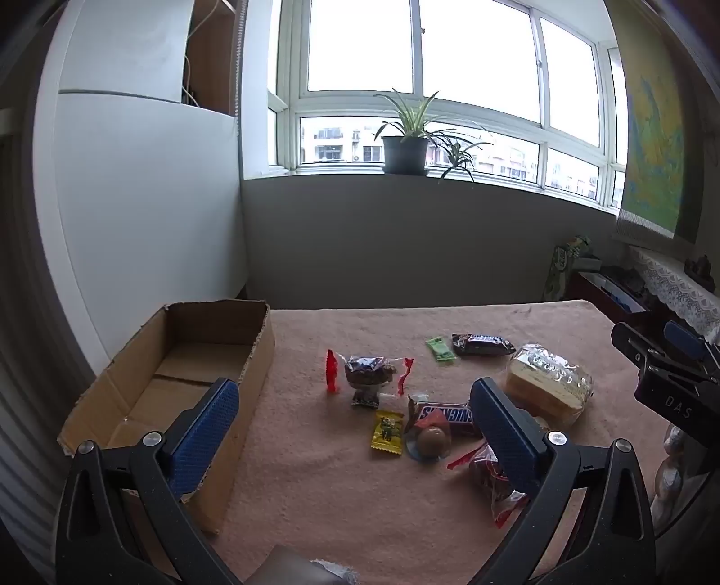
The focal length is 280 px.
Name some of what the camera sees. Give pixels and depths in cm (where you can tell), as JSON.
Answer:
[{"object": "cardboard box", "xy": [188, 360], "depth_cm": 30.9}, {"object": "wooden shelf", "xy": [209, 58]}]

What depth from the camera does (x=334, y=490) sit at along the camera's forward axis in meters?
0.182

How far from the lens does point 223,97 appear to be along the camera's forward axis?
0.579 meters

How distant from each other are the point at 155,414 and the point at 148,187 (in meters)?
0.348

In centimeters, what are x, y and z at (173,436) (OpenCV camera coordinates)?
(-5.4, 4.1, 6.2)

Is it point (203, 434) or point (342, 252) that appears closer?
point (203, 434)

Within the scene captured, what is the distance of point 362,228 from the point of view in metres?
0.816

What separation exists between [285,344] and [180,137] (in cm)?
45.3

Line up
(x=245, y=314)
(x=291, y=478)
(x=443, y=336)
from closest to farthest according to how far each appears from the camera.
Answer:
(x=291, y=478), (x=245, y=314), (x=443, y=336)

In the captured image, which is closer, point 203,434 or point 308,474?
point 203,434

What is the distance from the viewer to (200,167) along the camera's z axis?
498 millimetres

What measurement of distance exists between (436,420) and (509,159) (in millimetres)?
1791

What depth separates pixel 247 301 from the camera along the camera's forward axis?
1.075 ft

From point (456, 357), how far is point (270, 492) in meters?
0.261

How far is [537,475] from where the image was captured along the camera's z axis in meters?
0.052

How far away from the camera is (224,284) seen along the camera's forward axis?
68.0 cm

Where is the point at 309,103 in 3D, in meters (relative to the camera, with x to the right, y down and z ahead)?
(-0.247, -1.060, 1.215)

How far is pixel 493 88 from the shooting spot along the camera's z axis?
1181mm
